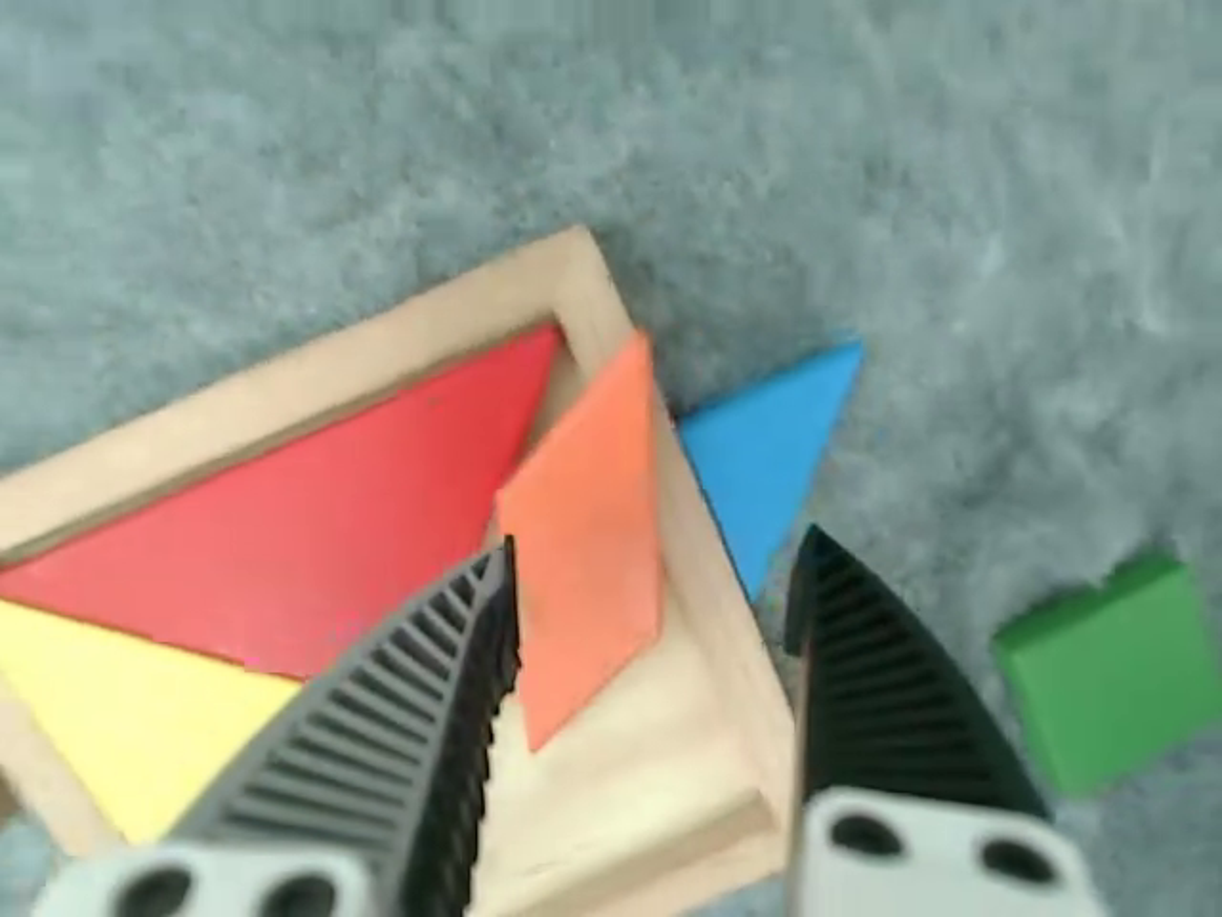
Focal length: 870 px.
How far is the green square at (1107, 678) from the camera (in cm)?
14.5
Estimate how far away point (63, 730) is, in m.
0.139
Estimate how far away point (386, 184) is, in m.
0.123
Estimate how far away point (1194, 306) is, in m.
0.139
